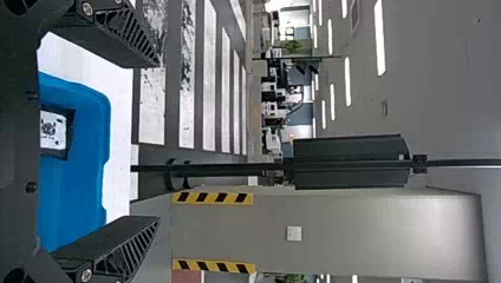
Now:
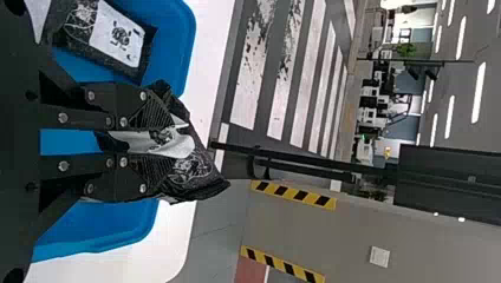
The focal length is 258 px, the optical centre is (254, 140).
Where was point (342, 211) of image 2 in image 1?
[259, 204]
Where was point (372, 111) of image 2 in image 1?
[273, 104]
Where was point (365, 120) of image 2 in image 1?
[269, 113]
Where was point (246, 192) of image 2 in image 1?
[168, 206]
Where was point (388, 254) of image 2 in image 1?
[300, 229]
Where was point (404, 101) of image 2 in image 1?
[298, 92]
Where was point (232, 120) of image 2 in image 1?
[141, 140]
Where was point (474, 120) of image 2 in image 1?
[348, 104]
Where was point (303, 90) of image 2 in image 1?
[207, 96]
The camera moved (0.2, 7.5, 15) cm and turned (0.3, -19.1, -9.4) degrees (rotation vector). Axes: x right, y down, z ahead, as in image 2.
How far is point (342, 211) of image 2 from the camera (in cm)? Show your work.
Same point in image 1: (259, 204)
Lens distortion: small
With the camera's turn undone = (259, 204) rotated by (-0.3, 19.1, 9.4) degrees = (337, 217)
Disparity in y = 217 - 211 = 6 px, too small to triangulate
Depth: about 207.2 cm
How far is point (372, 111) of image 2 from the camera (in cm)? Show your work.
Same point in image 1: (273, 104)
Lens distortion: small
With the camera's turn undone = (273, 104) rotated by (-0.3, 19.1, 9.4) degrees = (371, 114)
Disparity in y = 114 - 111 = 3 px, too small to triangulate
Depth: about 867.9 cm
